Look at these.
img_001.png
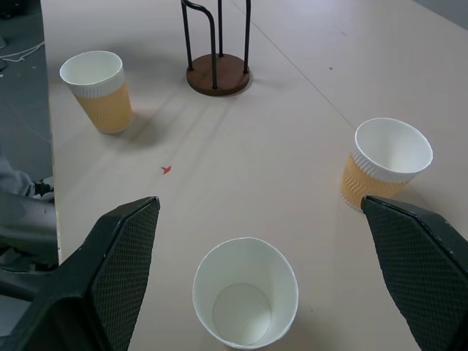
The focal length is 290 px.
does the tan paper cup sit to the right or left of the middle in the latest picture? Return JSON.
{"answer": "left"}
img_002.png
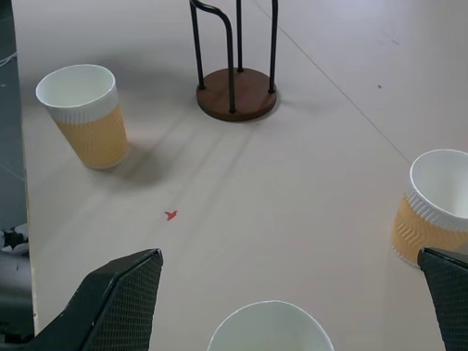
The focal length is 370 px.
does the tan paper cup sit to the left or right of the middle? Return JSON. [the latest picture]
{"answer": "left"}
